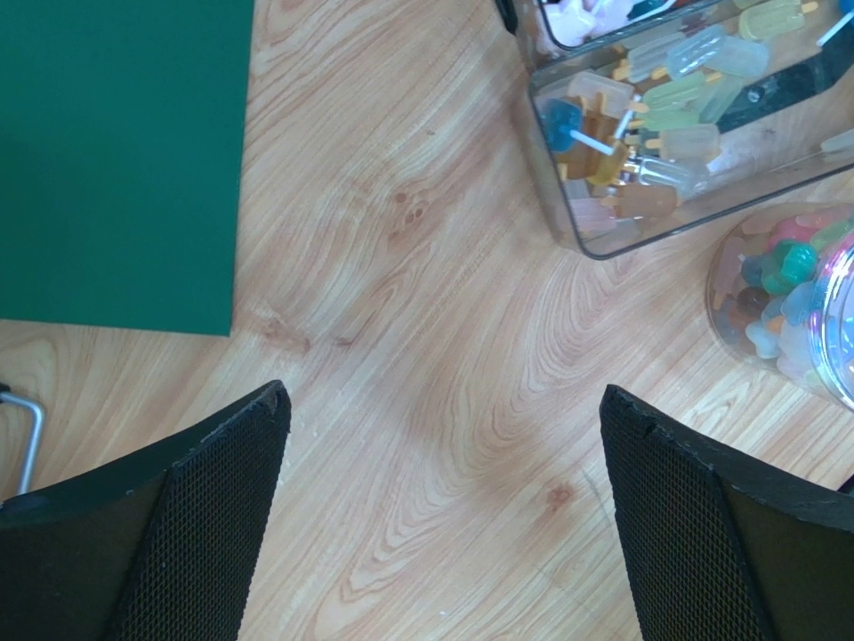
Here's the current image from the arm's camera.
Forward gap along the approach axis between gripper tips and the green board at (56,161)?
~143 millimetres

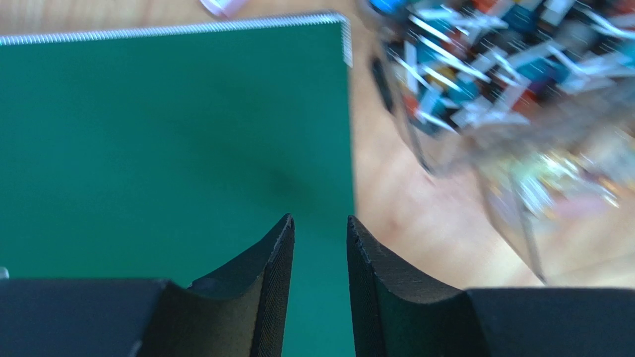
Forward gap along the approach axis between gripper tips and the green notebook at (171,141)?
~75 millimetres

